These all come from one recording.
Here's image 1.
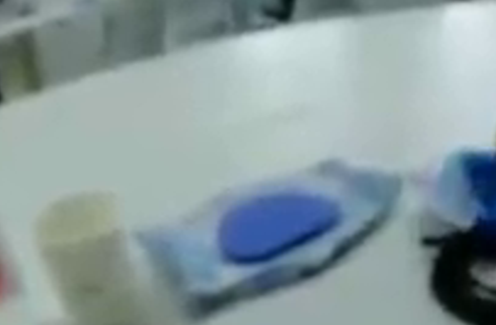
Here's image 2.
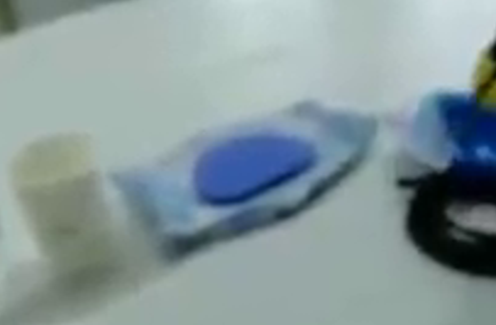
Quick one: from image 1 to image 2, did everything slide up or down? up
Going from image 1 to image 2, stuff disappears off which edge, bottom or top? top
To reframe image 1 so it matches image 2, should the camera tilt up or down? down
